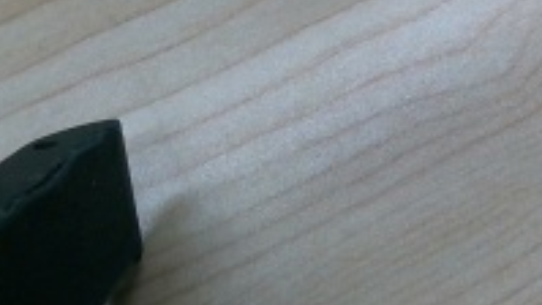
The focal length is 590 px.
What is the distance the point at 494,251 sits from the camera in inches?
3.55

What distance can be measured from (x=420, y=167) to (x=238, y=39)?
4.2 cm

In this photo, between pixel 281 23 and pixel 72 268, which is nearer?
pixel 72 268

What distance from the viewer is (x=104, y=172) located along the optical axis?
3.22 inches

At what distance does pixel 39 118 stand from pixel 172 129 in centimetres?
2.4

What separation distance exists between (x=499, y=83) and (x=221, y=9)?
0.178ft

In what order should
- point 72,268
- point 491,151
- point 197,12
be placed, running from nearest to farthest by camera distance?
point 72,268
point 491,151
point 197,12

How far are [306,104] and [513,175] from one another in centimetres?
3.8

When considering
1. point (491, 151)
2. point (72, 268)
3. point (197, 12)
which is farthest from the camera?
point (197, 12)

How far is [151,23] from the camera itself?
0.118 m

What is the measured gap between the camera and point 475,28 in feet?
0.350

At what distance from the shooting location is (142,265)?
0.100 meters

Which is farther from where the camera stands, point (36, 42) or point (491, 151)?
point (36, 42)

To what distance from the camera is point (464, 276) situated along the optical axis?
9.0 centimetres

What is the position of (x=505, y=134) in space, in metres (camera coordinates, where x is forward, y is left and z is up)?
(0.098, -0.041, 0.003)

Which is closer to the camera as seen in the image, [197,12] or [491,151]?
[491,151]

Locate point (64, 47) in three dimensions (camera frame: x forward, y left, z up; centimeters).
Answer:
(11.8, 3.7, 1.9)

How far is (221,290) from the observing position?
96 mm

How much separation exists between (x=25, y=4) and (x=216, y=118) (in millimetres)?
46

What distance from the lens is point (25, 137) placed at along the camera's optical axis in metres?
0.112

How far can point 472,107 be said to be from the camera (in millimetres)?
101

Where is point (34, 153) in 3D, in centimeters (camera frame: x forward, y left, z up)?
(7.9, 2.8, 0.0)
